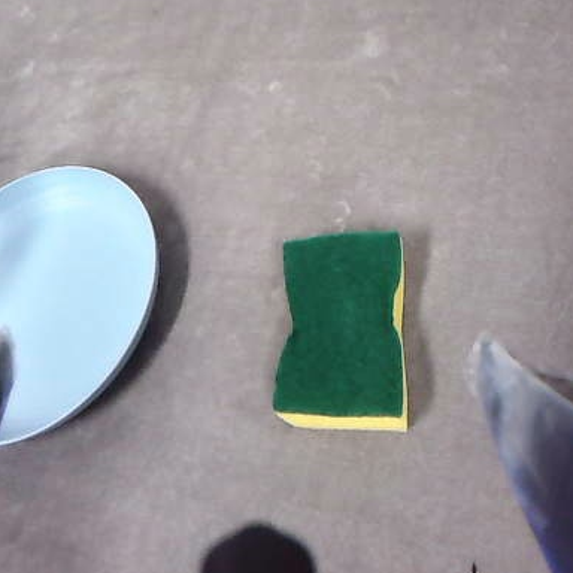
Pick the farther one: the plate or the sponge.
plate
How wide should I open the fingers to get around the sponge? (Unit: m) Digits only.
0.060
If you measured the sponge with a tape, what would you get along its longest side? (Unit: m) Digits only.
0.103
